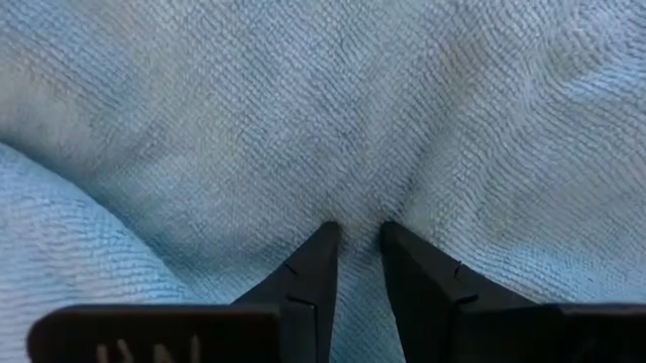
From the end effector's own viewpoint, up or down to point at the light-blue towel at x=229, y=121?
up
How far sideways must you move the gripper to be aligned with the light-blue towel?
0.038m to the left
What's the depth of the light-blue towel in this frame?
0.096m
